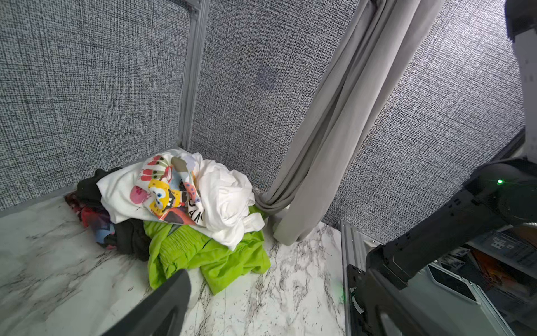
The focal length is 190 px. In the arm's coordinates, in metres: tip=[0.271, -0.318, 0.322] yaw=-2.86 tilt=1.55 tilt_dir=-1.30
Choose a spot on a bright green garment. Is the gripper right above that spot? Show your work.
Bright green garment: at (187, 250)
Spot straight below the gripper: below the picture
Error right in the picture ~ -0.088 m
Error up in the picture ~ 0.201 m
Picture right, in the arm's axes = (cos(yaw), sin(yaw)) = (cos(-2.86), sin(-2.86)) = (-0.961, -0.278)
Picture up, in the arm's axes = (-sin(yaw), cos(yaw)) = (0.278, -0.961)
Move = error right * picture right + error up * picture up = -0.088 * (-0.961, -0.278) + 0.201 * (0.278, -0.961) = (0.140, -0.169) m
Goal = tip + move = (0.271, -0.318) + (0.140, -0.169) = (0.411, -0.487) m
Distance to move = sqrt(0.140**2 + (-0.169)**2) = 0.219 m
Lined up (within 0.02 m)? 0.219 >= 0.02, so no
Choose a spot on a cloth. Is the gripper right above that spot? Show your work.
Cloth: at (388, 27)
Spot straight below the gripper: below the picture
Error right in the picture ~ 0.113 m
Error up in the picture ~ 0.273 m
Picture right, in the arm's axes = (cos(yaw), sin(yaw)) = (cos(-2.86), sin(-2.86)) = (-0.961, -0.278)
Picture up, in the arm's axes = (-sin(yaw), cos(yaw)) = (0.278, -0.961)
Move = error right * picture right + error up * picture up = 0.113 * (-0.961, -0.278) + 0.273 * (0.278, -0.961) = (-0.033, -0.294) m
Goal = tip + move = (0.271, -0.318) + (-0.033, -0.294) = (0.238, -0.612) m
Distance to move = sqrt((-0.033)**2 + (-0.294)**2) = 0.296 m
Lined up (within 0.02 m)? 0.296 >= 0.02, so no
